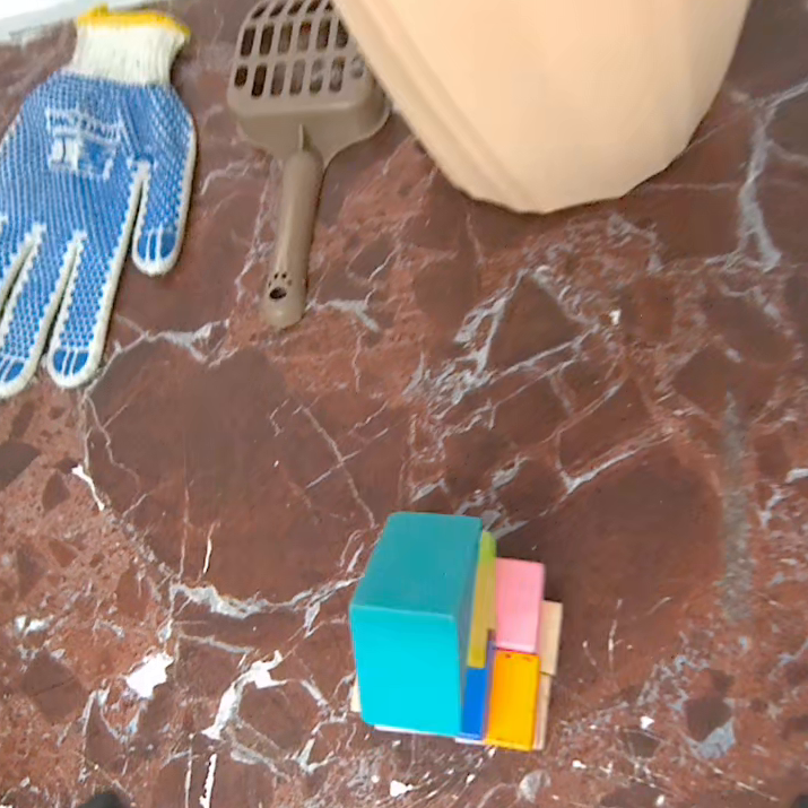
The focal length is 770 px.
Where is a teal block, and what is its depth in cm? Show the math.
Location: (417, 582)
Edges: (351, 615), (470, 628)
Apparent size = √((470 - 351)² + (628 - 615)²) = 120 px
Actual size ≈ 3.3 cm
Distance = focal length × actual size / apparent size = 770 × 3.3 / 120 = 21.2 cm
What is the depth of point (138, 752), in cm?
32.2
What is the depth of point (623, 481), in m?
0.32
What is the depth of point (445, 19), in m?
0.24
